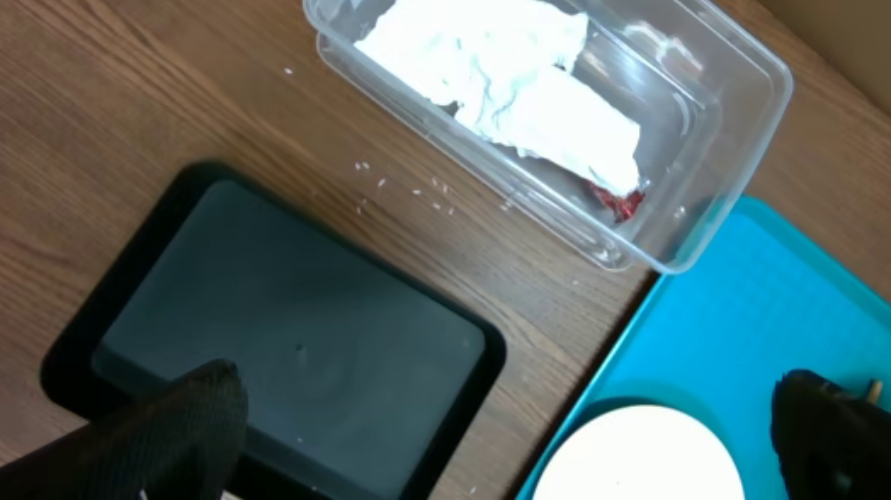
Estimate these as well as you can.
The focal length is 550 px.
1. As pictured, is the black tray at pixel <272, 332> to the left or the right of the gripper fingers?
Left.
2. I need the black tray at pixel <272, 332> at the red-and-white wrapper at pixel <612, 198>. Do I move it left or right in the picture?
Right.
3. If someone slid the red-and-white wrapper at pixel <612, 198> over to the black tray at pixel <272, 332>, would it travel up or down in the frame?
Down.
